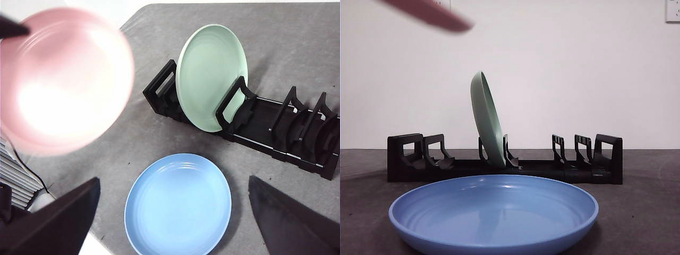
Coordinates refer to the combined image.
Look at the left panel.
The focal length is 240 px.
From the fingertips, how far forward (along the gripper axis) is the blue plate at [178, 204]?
251 millimeters
